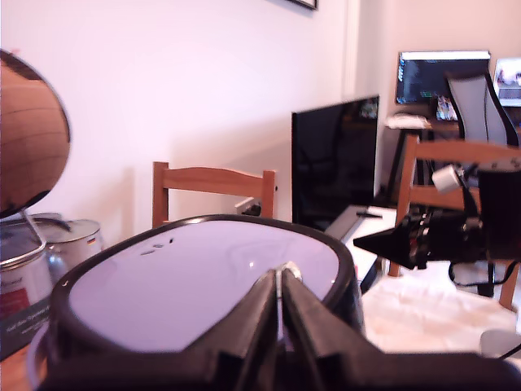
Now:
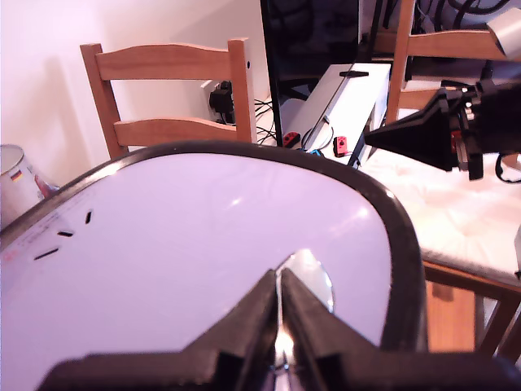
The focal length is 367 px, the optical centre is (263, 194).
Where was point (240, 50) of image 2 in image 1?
[271, 178]
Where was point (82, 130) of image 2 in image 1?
[135, 224]
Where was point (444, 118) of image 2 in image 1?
[404, 230]
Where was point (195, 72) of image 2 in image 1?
[235, 190]
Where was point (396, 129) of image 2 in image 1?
[374, 236]
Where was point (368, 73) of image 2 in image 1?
[382, 216]
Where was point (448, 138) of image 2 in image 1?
[408, 244]
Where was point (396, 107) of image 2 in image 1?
hidden
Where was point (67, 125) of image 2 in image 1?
[126, 217]
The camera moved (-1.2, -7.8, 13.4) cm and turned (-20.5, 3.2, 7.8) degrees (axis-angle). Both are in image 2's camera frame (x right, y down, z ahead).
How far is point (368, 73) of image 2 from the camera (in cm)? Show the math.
Match in image 1: (382, 216)
Lens distortion: small
Corrected for the turn = (382, 216) rotated by (20.5, -3.2, -7.8) degrees = (358, 66)
Disparity in x = 358 - 368 = -10 px
Pixels from centre = 358 - 263 = 95 px
Depth = (focal length × move right - pixels from centre × move ahead) / disparity = (367 × (-1.2) - 95 × 13.4) / (-10) = (-440.4 - 1273) / (-10) = -1713.4 / (-10) = 171.3 cm
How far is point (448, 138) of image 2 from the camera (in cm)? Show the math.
Match in image 1: (408, 244)
Lens distortion: small
Corrected for the turn = (408, 244) rotated by (20.5, -3.2, -7.8) degrees = (384, 93)
Disparity in x = 384 - 448 = -64 px
Pixels from centre = 384 - 263 = 121 px
Depth = (focal length × move right - pixels from centre × move ahead) / disparity = (367 × (-1.2) - 121 × 13.4) / (-64) = (-440.4 - 1621.4) / (-64) = -2061.8 / (-64) = 32.2 cm
